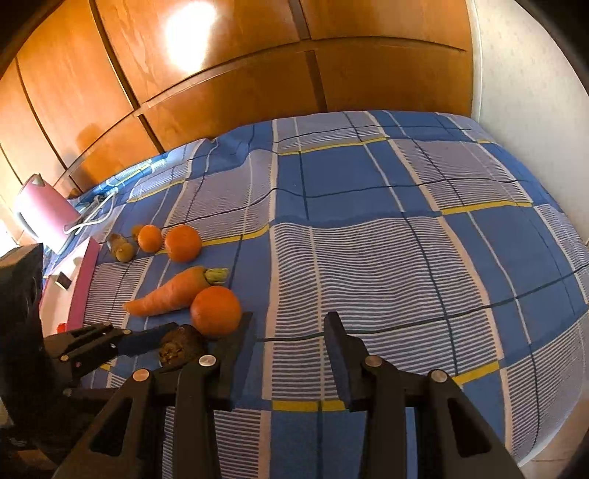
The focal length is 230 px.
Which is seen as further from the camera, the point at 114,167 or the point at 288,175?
the point at 114,167

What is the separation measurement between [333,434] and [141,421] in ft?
0.361

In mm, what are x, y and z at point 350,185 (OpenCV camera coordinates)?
(68, -81, 241)

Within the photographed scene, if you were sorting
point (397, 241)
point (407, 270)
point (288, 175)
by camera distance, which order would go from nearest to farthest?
point (407, 270) → point (397, 241) → point (288, 175)

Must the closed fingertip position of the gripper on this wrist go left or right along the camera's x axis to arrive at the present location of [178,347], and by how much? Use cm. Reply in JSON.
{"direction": "left", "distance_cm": 8.2}

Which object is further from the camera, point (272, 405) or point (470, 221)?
point (470, 221)

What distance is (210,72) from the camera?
0.317 metres

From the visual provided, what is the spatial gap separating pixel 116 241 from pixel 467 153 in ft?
1.734

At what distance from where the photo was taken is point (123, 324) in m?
0.193

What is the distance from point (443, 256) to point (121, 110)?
656 millimetres

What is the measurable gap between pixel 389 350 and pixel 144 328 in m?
0.217

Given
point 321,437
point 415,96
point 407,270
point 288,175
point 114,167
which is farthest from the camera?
point 114,167

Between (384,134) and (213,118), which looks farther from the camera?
(213,118)

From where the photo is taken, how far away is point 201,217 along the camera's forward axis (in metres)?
0.274

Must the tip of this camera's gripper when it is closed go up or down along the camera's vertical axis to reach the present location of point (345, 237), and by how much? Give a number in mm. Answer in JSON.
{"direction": "up", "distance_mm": 54}

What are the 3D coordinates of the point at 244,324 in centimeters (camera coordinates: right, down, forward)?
(-2.1, 3.2, 10.3)

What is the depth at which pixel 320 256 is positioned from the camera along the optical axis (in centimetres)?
18.2

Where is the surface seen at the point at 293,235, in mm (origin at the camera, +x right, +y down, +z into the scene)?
(4, -19, 200)

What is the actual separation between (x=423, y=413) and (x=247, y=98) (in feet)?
1.675

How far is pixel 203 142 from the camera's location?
39.3 centimetres

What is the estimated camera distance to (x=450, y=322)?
4.93 inches

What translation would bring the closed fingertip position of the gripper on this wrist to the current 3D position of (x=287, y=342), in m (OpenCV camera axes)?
(-0.003, 0.022, 0.019)

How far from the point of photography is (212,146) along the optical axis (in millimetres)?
381

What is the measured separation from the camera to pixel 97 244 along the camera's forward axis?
301 mm

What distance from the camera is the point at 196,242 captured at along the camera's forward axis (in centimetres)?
21.9

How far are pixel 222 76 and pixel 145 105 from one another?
197mm

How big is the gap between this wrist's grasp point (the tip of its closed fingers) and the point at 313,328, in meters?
0.026
